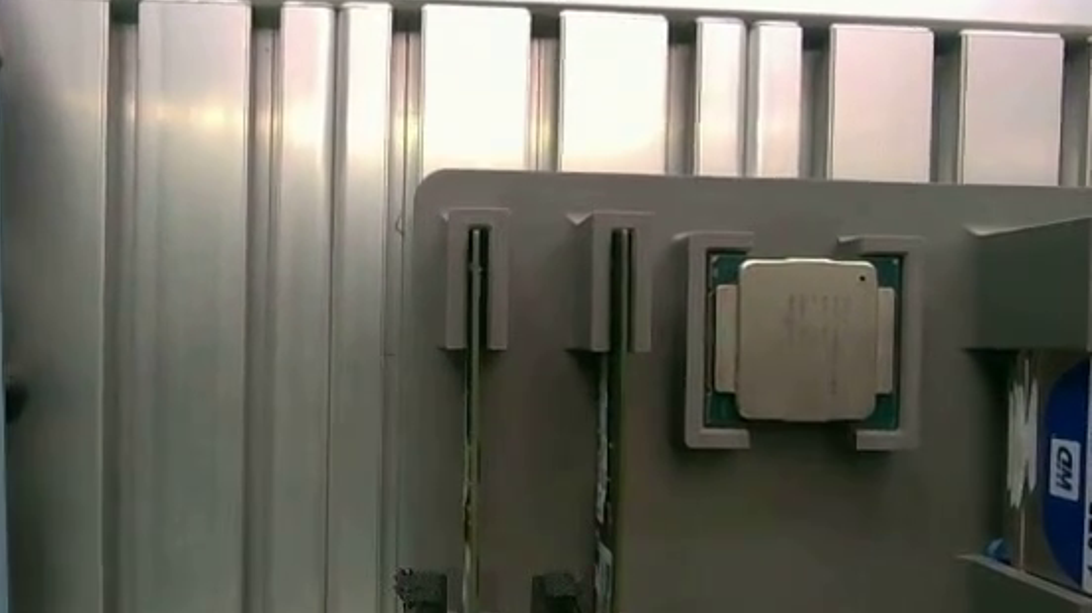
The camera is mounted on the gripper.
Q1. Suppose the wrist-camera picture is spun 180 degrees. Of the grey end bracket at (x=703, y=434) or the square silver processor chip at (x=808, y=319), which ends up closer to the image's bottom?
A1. the square silver processor chip

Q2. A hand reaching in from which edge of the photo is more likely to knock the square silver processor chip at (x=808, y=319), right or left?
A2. right

